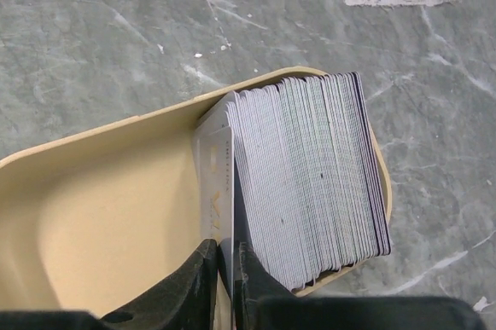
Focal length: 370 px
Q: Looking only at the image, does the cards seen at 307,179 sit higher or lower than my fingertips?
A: higher
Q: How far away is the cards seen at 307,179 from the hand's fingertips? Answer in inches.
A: 1.8
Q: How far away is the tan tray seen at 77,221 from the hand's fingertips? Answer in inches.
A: 3.2
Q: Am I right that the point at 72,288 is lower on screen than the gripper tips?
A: yes
